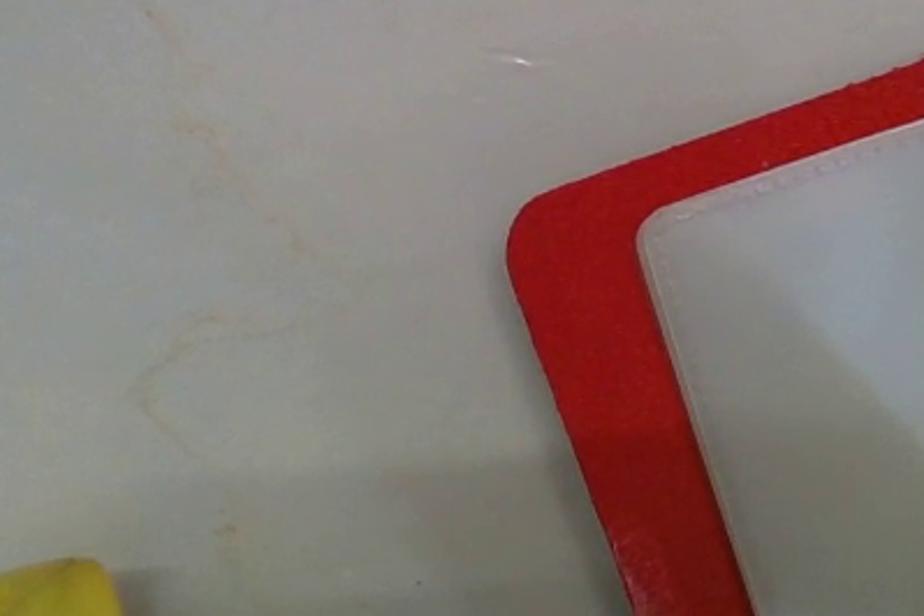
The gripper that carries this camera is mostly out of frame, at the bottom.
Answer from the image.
For alignment with the red card seen at <570, 253>, what lateral step should the arm take? Answer in cm.
Answer: 0.1cm to the right
you need to point at the red card seen at <570, 253> - up or down in your camera picture?
(a) down (b) up
Answer: (b) up
